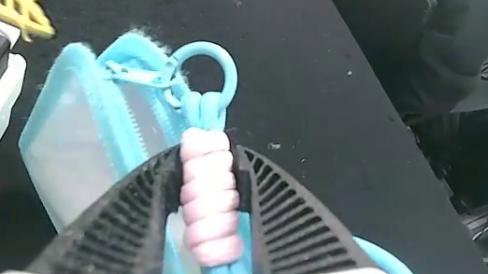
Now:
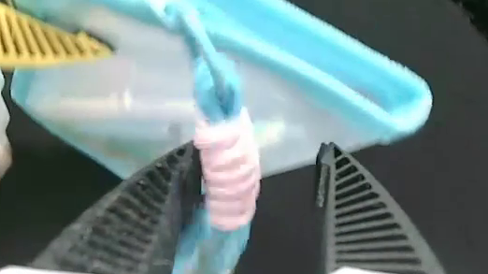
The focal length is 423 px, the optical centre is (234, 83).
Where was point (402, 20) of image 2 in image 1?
[359, 127]
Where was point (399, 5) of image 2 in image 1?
[358, 114]
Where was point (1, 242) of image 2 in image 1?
out of view
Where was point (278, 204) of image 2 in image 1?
hidden
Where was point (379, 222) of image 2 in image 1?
on the gripper
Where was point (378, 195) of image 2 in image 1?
on the gripper
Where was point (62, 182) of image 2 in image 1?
[32, 206]
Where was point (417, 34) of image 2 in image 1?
[370, 142]
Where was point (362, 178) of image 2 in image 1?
on the gripper
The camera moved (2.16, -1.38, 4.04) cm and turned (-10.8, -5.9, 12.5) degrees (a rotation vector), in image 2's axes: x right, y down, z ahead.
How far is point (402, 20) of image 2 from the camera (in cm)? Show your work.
In image 1: (359, 127)
Lens distortion: small
Corrected for the turn = (359, 127) rotated by (10.8, 5.9, -12.5) degrees = (407, 14)
Parallax in y = 14 - 20 = -6 px, too small to triangulate
Depth ~ 44.9 cm
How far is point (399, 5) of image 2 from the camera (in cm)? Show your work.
In image 1: (358, 114)
Lens distortion: small
Corrected for the turn = (358, 114) rotated by (10.8, 5.9, -12.5) degrees = (403, 0)
Parallax in y = 0 - 5 = -5 px, too small to triangulate
Depth ~ 45.9 cm
